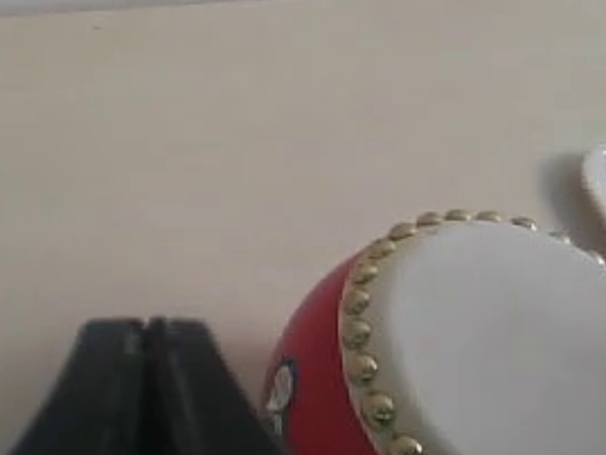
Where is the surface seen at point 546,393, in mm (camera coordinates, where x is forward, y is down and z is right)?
(359, 49, 72)

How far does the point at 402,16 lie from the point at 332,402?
1.080 feet

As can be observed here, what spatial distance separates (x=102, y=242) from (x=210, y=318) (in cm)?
5.6

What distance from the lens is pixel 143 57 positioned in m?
0.55

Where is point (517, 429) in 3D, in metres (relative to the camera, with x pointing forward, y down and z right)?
(0.347, 0.058, 0.061)

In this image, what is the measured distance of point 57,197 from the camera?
47.6cm

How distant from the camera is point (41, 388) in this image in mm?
420

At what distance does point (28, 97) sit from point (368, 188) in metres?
0.17

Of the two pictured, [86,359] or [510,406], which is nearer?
[86,359]

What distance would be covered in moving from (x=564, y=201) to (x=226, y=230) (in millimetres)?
183

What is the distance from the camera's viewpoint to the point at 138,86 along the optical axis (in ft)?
1.75

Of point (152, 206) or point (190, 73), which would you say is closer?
point (152, 206)

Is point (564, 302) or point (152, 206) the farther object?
point (152, 206)

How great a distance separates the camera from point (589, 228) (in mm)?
574

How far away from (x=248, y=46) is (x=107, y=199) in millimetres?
137

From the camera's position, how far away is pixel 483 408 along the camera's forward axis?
1.140 feet

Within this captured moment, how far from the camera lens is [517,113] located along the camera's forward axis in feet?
2.01

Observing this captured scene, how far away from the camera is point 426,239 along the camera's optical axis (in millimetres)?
383

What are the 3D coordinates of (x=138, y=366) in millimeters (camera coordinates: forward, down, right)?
(103, 13, -15)

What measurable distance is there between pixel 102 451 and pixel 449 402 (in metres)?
0.26

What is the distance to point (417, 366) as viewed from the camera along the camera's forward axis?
34.9 cm

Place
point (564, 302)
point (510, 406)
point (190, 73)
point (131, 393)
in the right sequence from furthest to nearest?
point (190, 73) > point (564, 302) > point (510, 406) > point (131, 393)

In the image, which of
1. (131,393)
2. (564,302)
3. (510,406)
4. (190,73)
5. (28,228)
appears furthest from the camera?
(190,73)
